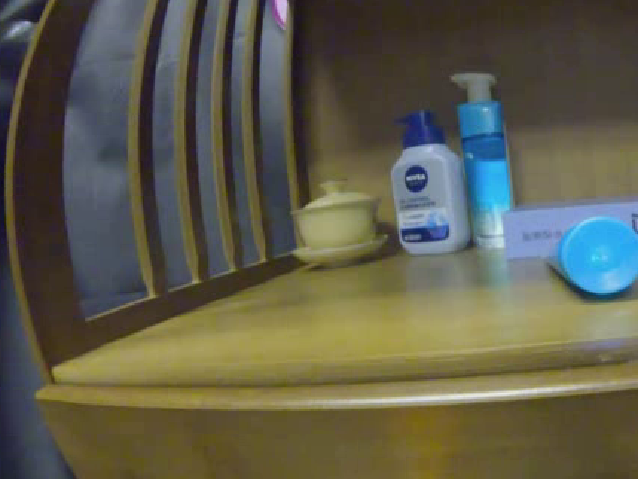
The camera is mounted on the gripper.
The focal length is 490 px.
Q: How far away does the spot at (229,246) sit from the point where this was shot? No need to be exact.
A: About 42 cm.
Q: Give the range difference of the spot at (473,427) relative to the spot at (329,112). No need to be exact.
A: About -42 cm.
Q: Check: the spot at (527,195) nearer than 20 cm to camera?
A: No.
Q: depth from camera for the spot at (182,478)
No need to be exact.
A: About 17 cm.
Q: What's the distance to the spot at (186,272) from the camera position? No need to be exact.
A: About 38 cm.
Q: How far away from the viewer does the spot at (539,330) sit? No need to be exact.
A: About 13 cm.
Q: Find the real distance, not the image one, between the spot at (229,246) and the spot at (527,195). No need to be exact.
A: About 29 cm.
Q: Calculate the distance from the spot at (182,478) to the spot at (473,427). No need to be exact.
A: About 13 cm.
